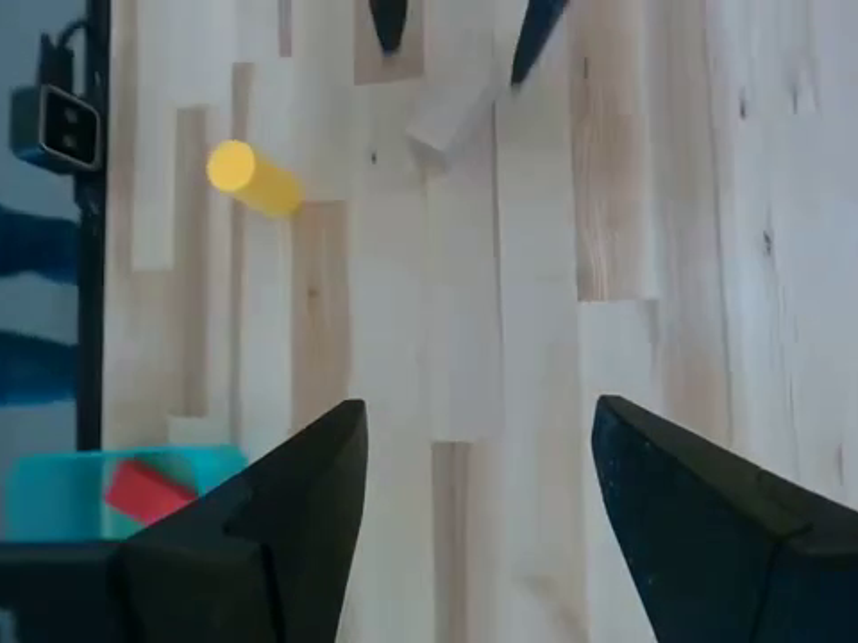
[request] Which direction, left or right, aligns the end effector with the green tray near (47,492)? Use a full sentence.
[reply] Relative to my fingers, the green tray near (47,492) is on my left.
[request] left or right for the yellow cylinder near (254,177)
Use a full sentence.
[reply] In this image, the yellow cylinder near (254,177) sits on the gripper's left.
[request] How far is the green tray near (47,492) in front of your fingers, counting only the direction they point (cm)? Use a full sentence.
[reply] In the gripper's forward direction, the gap from the tips to the green tray near (47,492) measures 19.4 centimetres.
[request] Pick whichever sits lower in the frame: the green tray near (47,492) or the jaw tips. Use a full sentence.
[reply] In the frame, the green tray near (47,492) appears lower than the jaw tips.
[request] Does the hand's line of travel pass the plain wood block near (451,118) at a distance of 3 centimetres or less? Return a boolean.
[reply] false
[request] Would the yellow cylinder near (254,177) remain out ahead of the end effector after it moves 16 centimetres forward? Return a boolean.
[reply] true
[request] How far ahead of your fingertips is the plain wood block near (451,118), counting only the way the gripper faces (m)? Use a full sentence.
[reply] Looking down the gripper's axis, the fingertips are behind the plain wood block near (451,118) by 0.285 metres.
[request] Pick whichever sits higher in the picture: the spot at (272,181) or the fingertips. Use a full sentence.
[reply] The spot at (272,181) is higher in the picture.
